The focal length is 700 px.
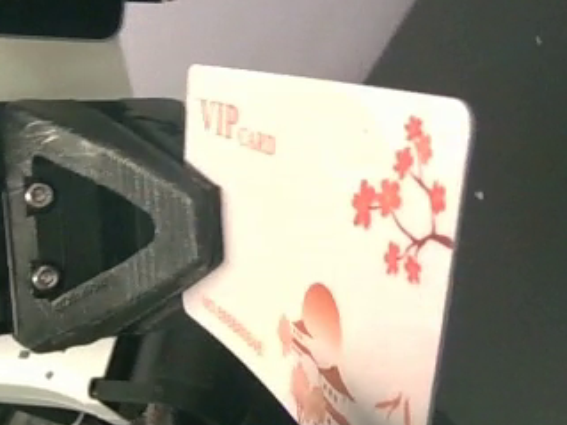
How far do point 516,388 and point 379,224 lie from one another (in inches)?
11.93

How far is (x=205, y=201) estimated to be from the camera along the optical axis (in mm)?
134

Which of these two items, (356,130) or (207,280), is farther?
(207,280)

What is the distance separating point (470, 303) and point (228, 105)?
31.6cm

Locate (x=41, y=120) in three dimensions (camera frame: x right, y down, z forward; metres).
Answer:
(-0.059, -0.023, 0.169)

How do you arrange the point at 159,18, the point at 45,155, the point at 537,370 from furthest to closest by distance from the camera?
1. the point at 159,18
2. the point at 537,370
3. the point at 45,155

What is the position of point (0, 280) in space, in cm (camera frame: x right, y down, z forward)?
(-8.1, 1.9, 19.6)

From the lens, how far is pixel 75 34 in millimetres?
197

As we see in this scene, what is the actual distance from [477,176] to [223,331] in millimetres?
351

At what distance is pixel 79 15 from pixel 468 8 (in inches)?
17.05

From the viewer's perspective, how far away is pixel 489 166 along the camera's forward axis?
0.451 metres

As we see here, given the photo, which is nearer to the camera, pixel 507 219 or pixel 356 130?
pixel 356 130

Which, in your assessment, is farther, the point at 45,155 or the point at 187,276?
the point at 45,155

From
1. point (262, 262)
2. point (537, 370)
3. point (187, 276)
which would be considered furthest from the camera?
point (537, 370)

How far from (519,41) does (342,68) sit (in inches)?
10.39

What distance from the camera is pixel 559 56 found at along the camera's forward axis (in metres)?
0.440

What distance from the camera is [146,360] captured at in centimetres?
40.3

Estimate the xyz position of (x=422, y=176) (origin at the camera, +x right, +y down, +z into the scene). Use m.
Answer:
(0.016, -0.004, 0.079)

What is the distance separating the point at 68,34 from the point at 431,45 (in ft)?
1.444

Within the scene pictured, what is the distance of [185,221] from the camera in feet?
0.450

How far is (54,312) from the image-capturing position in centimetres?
17.4

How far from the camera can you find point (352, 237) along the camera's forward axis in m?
0.094

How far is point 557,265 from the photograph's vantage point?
0.368 meters
